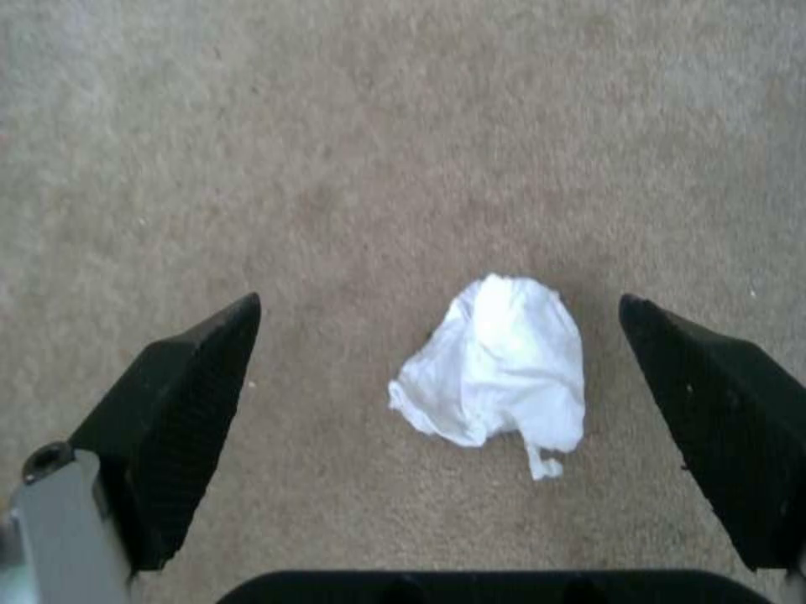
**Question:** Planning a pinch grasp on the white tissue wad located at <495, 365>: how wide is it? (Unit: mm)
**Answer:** ~84 mm

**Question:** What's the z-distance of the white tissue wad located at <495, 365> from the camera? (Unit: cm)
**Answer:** ~21.1 cm

